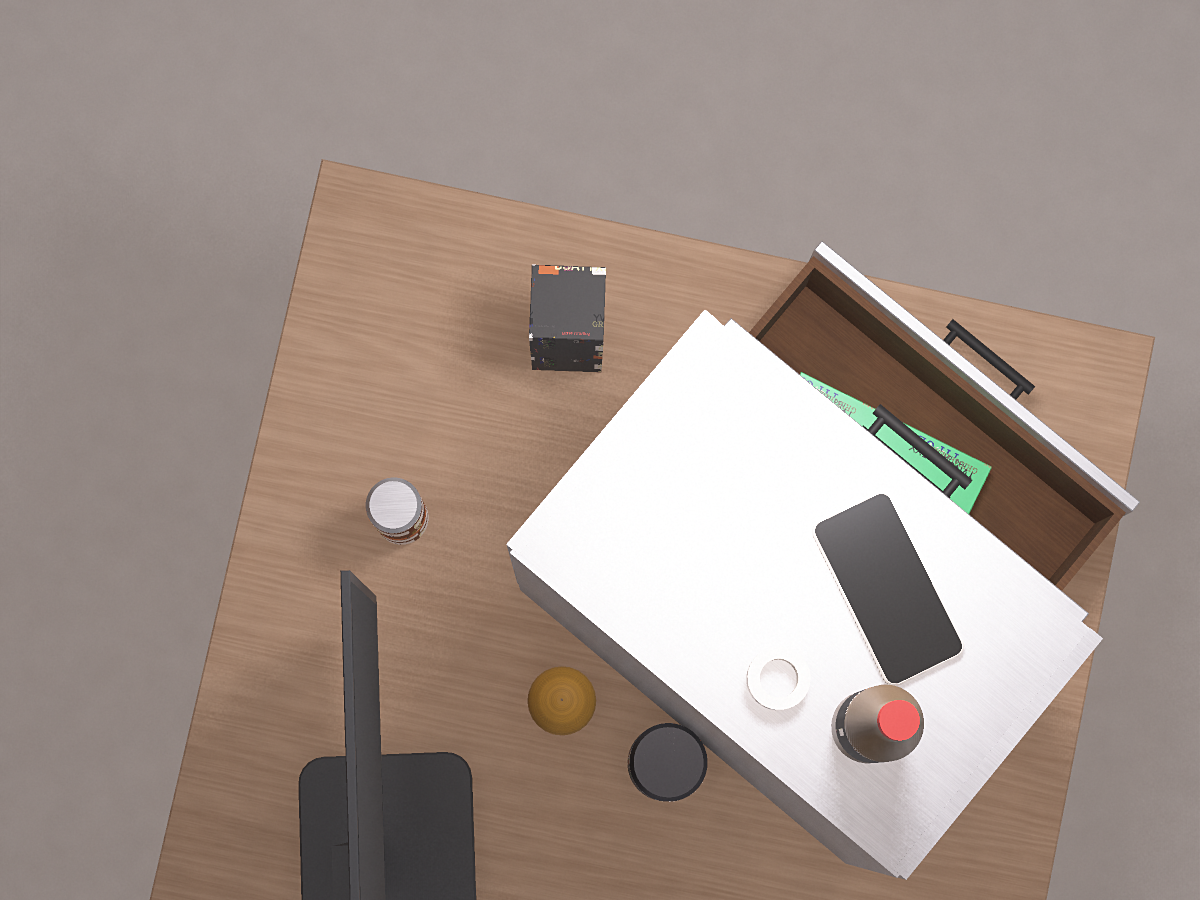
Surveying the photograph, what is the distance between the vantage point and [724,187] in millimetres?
3758

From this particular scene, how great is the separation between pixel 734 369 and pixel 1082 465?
461 millimetres

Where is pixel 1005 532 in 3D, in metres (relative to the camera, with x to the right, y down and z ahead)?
(0.401, 0.082, 2.755)

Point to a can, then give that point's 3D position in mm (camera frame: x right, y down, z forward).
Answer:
(397,511), at (-191, 58, 2634)

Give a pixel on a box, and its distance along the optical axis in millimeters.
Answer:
[567,318], 2589 millimeters

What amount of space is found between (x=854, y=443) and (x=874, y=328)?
0.406 metres

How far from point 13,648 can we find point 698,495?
161.0cm

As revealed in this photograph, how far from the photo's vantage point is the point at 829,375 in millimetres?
2772

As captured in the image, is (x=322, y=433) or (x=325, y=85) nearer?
(x=322, y=433)

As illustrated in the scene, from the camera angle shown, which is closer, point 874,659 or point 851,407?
point 874,659

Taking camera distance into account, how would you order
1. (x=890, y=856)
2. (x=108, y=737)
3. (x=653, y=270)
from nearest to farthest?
1. (x=890, y=856)
2. (x=653, y=270)
3. (x=108, y=737)

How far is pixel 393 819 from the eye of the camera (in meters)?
2.722

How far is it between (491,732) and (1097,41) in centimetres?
154.9

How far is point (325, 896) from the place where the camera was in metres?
2.712

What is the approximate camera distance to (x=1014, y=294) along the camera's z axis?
12.285 ft

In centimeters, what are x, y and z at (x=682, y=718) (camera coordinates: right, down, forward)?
(7.7, 25.1, 260.8)

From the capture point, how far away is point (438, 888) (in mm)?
2714

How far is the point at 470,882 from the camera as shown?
271.5 cm

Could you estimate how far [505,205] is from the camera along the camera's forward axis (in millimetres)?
2807
